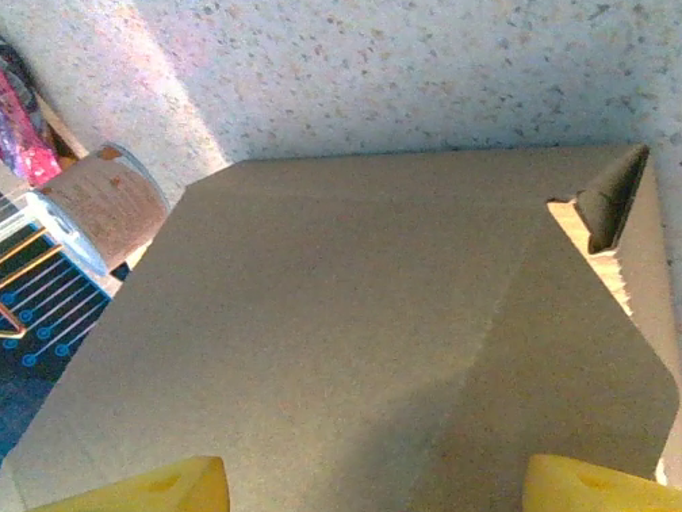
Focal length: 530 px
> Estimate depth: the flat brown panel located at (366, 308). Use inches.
about 5.1 inches
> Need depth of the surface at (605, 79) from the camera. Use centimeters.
about 13.8 centimeters
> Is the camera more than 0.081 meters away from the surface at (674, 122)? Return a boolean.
true
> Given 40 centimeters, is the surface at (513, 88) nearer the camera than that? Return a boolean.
true
